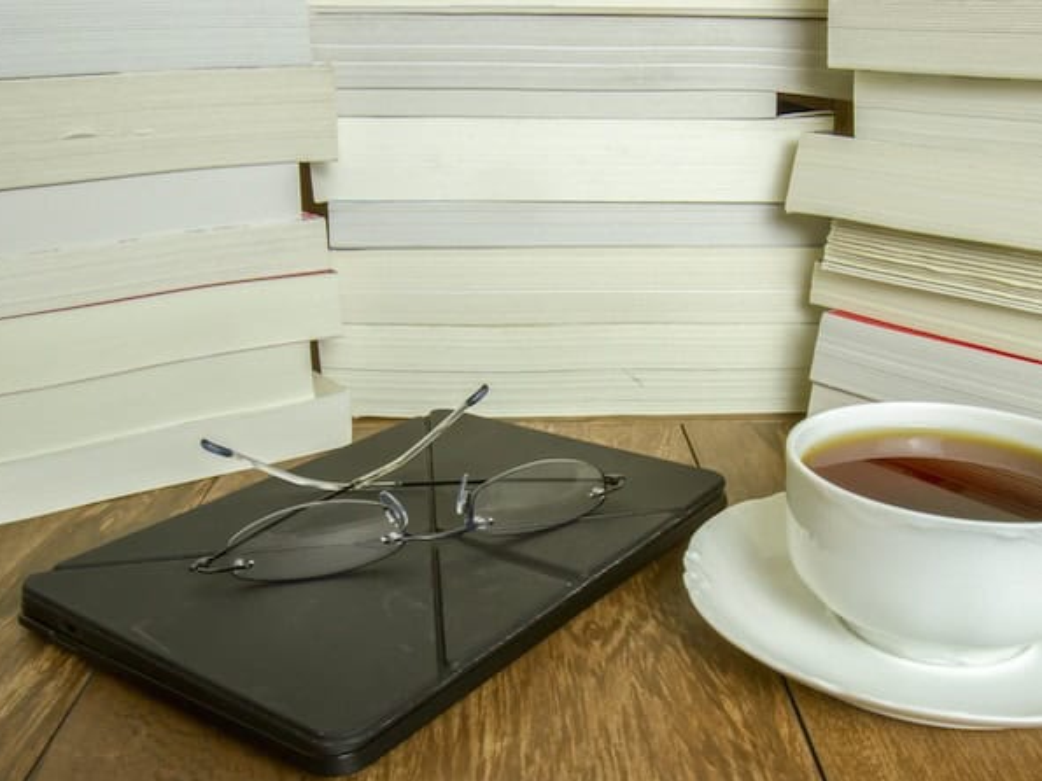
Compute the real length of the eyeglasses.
14 centimeters
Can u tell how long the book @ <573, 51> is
20 centimeters
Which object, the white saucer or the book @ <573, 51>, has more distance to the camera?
the book
